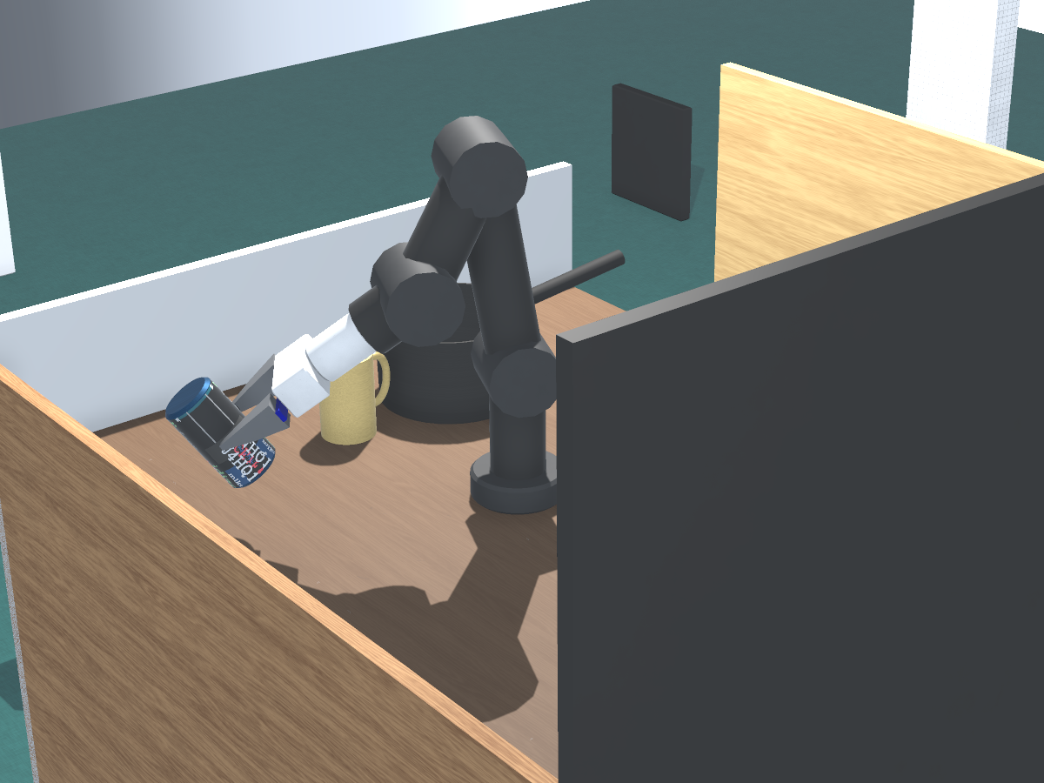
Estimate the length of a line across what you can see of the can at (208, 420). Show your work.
Real size: about 13.2 cm
Edges: (180, 390), (261, 475)
Apparent size = sqrt((261 - 180)^2 + (475 - 390)^2) = 117 px
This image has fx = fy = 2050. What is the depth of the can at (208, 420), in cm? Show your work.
Distance from the camera = focal length * real size / apparent size = 2050 * 13.2 / 117 = 231.3 cm
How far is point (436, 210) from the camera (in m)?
2.244
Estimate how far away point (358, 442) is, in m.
2.585
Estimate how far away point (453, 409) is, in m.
2.623
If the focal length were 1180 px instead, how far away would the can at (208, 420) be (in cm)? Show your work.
Distance from the camera = focal length * real size / apparent size = 1180 * 13.2 / 117 = 133.1 cm
